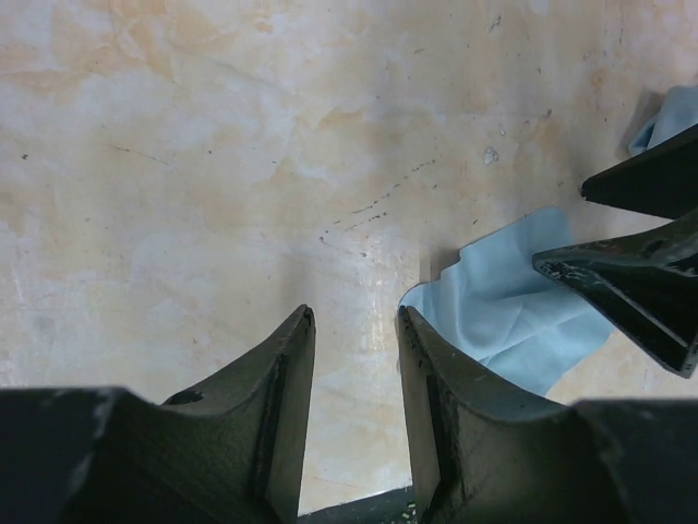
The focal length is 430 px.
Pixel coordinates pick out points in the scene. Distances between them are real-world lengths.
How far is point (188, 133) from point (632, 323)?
20.4 cm

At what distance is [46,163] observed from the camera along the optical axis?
0.152 m

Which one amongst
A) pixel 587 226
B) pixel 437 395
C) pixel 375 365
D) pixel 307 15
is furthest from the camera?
pixel 587 226

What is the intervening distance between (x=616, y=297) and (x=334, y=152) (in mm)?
141

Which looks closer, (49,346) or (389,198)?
(49,346)

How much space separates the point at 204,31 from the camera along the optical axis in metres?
0.166

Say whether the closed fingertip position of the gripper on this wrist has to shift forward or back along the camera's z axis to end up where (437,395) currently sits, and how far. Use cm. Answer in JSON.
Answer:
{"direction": "back", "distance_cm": 7.3}

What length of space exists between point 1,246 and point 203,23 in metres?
0.111

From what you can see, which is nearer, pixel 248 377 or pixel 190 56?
pixel 248 377

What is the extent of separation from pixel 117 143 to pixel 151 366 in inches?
3.42

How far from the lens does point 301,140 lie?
182 mm

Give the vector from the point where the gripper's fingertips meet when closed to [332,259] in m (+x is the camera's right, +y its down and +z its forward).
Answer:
(-0.011, -0.021, 0.042)

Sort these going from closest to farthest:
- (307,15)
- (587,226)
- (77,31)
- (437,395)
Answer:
(437,395), (77,31), (307,15), (587,226)

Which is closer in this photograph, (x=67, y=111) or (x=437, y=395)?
(x=437, y=395)

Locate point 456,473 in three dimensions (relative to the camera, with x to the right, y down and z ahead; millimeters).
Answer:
(15, 30, 61)

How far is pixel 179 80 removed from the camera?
164 millimetres

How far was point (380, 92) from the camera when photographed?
0.192 metres

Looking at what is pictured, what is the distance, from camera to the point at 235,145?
173 millimetres

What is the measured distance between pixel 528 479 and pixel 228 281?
0.151 metres

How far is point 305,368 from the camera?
0.391ft

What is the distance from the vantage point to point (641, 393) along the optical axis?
26.7 cm

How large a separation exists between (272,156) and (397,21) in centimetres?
8.6

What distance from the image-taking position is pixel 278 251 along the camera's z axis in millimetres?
183

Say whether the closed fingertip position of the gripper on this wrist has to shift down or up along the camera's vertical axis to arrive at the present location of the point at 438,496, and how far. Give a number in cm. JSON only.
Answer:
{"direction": "down", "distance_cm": 2.2}

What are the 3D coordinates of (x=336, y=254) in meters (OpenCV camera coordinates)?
(-0.008, -0.004, 0.191)

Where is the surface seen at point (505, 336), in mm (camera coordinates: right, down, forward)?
(71, 35, 200)

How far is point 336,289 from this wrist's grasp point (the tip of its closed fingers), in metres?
0.045
